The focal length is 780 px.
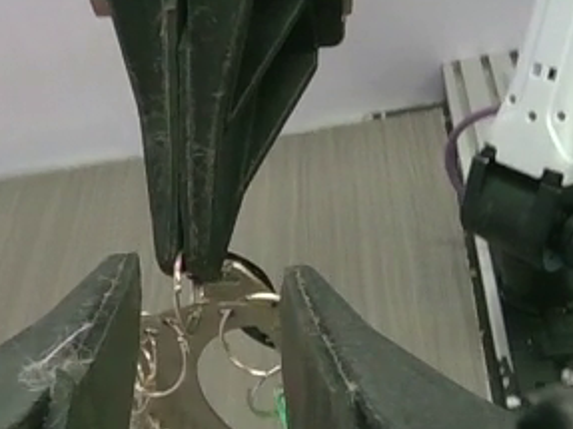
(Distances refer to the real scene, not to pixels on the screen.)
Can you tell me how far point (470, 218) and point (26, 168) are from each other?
2.006 ft

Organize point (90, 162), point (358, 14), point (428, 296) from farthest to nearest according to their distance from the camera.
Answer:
point (90, 162), point (358, 14), point (428, 296)

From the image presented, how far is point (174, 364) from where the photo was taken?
203 millimetres

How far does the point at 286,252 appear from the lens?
0.728 meters

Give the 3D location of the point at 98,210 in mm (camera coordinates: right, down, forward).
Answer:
(-203, -4, 829)

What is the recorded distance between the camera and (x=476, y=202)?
21.77 inches

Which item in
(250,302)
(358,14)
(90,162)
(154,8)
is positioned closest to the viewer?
(154,8)

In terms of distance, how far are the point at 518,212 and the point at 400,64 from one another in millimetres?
359

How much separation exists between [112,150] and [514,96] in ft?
1.818

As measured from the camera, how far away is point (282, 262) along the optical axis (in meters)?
0.721

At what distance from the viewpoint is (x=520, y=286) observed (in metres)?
0.598

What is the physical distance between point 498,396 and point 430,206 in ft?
0.653

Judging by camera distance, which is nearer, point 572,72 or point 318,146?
point 572,72

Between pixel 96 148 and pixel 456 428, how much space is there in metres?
0.912

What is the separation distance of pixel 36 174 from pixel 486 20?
527 mm

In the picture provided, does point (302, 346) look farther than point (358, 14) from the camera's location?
No

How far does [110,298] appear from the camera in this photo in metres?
0.118

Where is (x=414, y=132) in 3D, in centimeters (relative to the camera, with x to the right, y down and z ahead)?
(12.8, -8.3, 80.2)

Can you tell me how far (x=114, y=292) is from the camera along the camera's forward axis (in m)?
0.122

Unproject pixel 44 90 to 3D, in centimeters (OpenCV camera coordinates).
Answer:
(-28.0, -14.4, 88.1)

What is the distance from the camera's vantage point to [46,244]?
0.811 meters

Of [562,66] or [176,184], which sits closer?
[176,184]

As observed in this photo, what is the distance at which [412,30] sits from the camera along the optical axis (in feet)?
2.690
